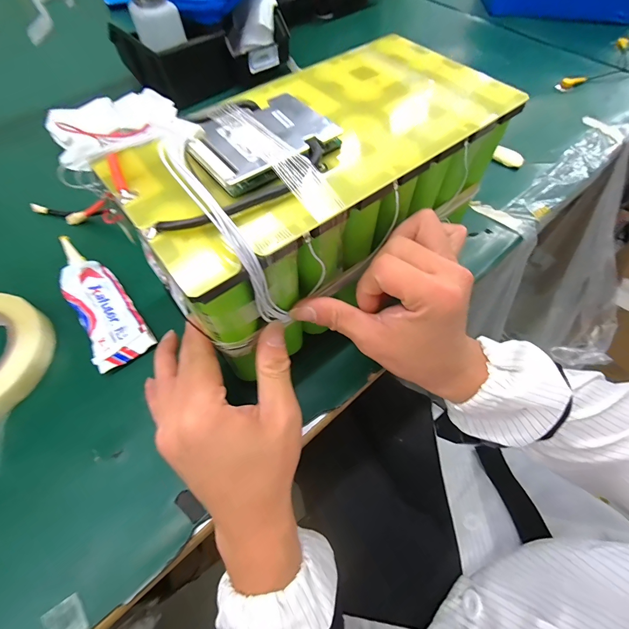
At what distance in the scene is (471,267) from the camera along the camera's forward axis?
13.44 inches

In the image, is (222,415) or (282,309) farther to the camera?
(282,309)

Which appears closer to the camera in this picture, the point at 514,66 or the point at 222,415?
the point at 222,415

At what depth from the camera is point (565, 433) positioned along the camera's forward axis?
262 millimetres

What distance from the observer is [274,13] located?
48.7 centimetres

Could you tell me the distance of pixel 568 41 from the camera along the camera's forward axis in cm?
56.7

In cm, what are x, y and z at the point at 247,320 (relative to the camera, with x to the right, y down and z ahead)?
(-4.2, 0.4, 20.4)

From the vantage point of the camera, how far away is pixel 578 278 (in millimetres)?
547

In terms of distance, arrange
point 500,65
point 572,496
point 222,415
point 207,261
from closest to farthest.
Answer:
point 207,261
point 222,415
point 572,496
point 500,65

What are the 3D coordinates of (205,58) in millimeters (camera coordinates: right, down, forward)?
(-151, -356, 458)

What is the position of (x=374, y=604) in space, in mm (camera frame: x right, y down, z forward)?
(64, 311, 353)

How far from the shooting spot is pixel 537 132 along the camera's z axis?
0.439 m

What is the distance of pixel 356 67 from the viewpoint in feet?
0.851

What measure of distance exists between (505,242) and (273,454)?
0.322m

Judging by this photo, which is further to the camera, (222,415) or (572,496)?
(572,496)

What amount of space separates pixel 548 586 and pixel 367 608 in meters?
0.198

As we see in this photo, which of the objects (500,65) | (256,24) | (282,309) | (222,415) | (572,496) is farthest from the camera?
(500,65)

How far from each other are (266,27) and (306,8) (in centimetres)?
16.3

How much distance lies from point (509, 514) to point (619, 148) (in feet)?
1.587

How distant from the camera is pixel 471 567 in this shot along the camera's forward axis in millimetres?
333

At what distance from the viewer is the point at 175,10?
41.8 cm

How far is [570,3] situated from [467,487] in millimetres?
853

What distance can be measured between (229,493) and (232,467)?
0.065 ft
